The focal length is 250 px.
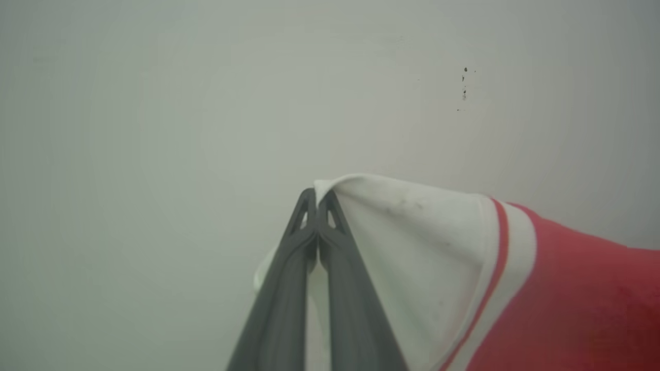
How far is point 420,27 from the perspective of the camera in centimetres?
41.4

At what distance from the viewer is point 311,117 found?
16.42 inches

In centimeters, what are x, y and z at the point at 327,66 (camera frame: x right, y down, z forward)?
(-0.2, -17.9, 40.9)

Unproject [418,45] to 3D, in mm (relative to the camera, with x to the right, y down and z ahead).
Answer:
(149, -219, 418)

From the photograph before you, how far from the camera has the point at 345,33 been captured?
40.2 centimetres

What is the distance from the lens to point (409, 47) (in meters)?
0.417

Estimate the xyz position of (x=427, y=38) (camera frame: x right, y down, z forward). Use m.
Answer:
(0.164, -0.232, 0.417)

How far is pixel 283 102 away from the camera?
407mm

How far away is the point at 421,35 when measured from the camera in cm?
41.5

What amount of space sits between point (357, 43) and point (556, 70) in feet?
1.188

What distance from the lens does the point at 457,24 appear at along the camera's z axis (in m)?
0.417

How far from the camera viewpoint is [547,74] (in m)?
0.435

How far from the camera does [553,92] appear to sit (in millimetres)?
440
